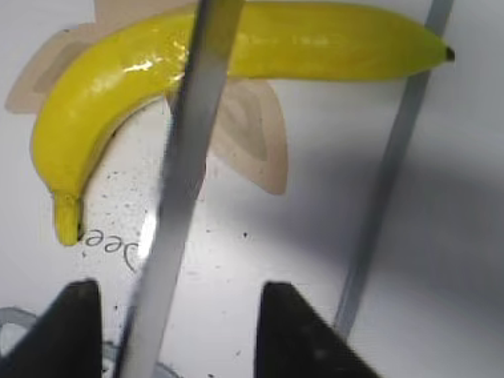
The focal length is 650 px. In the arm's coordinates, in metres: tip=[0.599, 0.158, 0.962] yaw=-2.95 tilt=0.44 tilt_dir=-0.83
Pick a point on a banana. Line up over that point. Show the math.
Banana: pixel (323, 45)
Spot straight below the gripper: (266, 226)
Gap right in the image ≈ 0.024 m
Gap up in the image ≈ 0.078 m
Image right, in the arm's axes = (cos(yaw), sin(yaw)) = (cos(-2.95), sin(-2.95)) = (-0.982, -0.190)
Image up, in the arm's axes = (-sin(yaw), cos(yaw)) = (0.190, -0.982)
Move = gap right * image right + gap up * image up = 0.024 * (-0.982, -0.190) + 0.078 * (0.190, -0.982) = (-0.009, -0.081) m
Target = tip + move = (0.599, 0.158) + (-0.009, -0.081) = (0.590, 0.077) m
Distance to move = sqrt((-0.009)^2 + (-0.081)^2) = 0.081 m
Lined up before moving (within 0.02 m)? 0.081 >= 0.02, so no
